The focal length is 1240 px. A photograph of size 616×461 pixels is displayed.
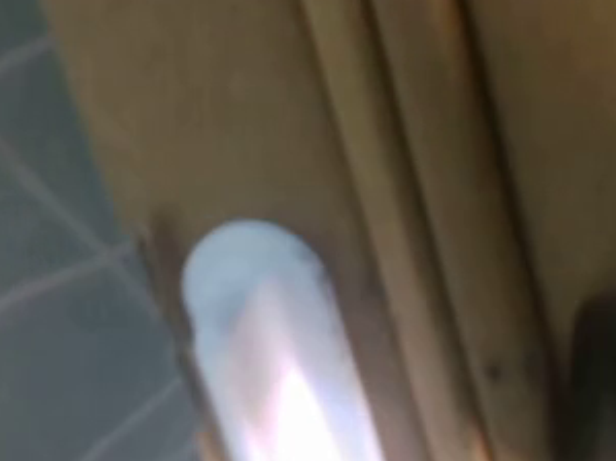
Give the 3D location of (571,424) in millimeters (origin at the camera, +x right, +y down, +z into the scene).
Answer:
(24, 18, 117)

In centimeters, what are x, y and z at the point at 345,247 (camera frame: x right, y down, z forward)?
(0.3, 0.2, 11.5)

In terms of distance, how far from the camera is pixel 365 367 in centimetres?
11.9

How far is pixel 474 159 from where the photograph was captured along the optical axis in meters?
0.11

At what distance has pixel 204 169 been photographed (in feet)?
0.38

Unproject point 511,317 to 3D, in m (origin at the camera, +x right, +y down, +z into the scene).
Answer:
(0.018, 0.008, 0.114)

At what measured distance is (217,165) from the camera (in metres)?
0.12

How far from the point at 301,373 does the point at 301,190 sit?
0.69 inches

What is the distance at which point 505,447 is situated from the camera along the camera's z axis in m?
0.12

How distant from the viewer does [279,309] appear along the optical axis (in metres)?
0.12

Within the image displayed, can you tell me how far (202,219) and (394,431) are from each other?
0.03 meters

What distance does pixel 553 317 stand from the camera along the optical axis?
0.11 m

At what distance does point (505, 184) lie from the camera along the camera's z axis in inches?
4.37

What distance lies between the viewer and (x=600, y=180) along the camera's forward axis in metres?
0.11

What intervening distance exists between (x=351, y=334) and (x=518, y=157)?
0.02 metres
